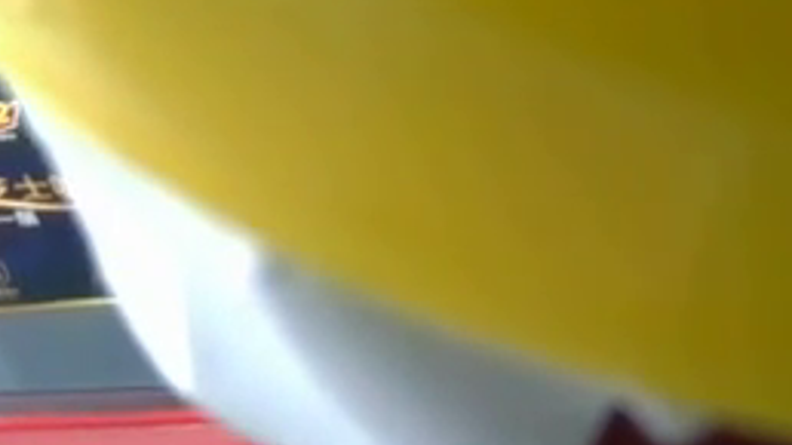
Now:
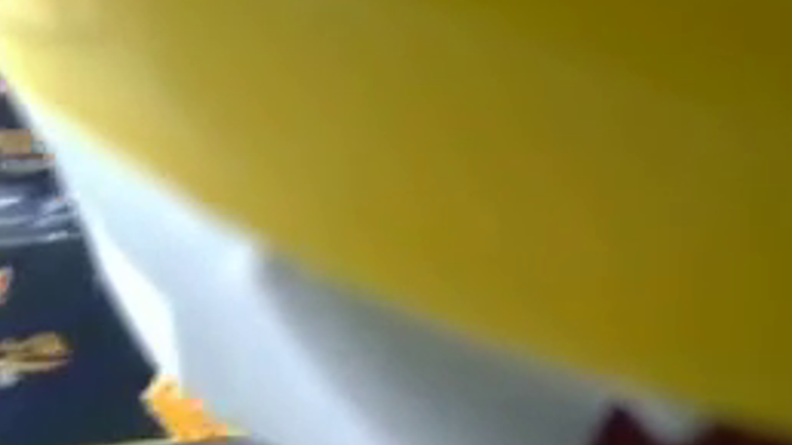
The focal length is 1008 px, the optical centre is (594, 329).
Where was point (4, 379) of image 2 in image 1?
[25, 219]
